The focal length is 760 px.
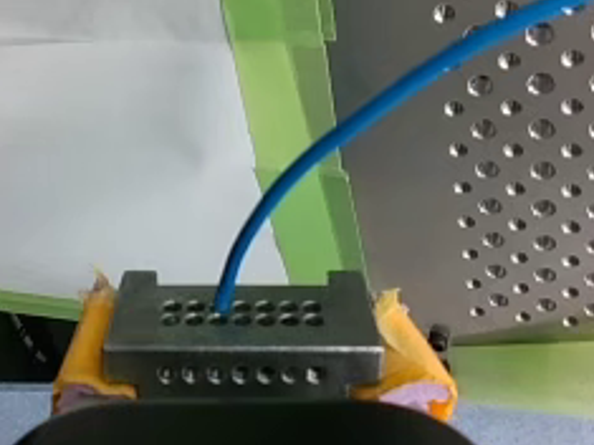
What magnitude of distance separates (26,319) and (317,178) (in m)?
0.637

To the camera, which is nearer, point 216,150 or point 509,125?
point 509,125

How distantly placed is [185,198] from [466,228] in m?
0.136

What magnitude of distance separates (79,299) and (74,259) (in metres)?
0.042

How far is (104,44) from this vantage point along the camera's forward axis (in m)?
0.327

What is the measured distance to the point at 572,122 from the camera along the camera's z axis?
0.283 metres

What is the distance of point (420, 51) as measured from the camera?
0.278 metres

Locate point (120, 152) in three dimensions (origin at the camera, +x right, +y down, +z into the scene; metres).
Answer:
(-0.089, -0.035, 0.375)

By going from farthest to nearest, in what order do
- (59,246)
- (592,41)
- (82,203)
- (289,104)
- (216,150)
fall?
(59,246) → (82,203) → (216,150) → (289,104) → (592,41)

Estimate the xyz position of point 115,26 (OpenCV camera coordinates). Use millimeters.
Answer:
(-77, -83, 317)

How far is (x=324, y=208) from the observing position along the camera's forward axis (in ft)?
1.155

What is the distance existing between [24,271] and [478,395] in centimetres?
29.4

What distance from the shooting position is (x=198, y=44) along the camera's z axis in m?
0.306

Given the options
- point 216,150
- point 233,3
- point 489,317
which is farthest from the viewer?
point 489,317

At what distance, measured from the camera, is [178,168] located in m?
0.365

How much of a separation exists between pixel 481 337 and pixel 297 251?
3.94 inches

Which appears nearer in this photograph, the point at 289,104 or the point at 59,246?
the point at 289,104

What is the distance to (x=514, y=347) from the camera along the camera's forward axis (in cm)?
38.2

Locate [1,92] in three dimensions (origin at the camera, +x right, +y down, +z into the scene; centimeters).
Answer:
(-15.3, -6.7, 38.2)

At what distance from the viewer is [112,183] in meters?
0.395

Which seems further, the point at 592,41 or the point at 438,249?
the point at 438,249

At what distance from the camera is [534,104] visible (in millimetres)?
282

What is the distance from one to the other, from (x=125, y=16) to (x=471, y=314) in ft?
0.697
